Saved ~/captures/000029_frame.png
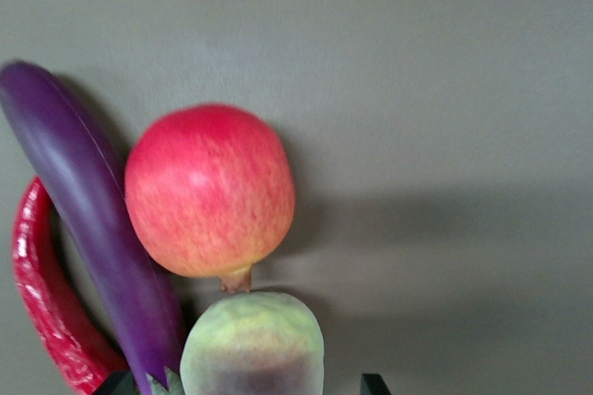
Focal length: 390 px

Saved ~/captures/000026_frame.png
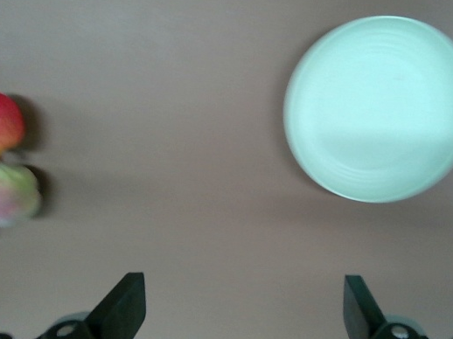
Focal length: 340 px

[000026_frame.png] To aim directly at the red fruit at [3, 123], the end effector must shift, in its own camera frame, up.
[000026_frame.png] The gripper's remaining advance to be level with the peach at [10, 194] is 26 cm.
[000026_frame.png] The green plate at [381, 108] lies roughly 33 cm from the fingertips.
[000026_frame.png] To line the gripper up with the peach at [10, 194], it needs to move 31 cm to the left.
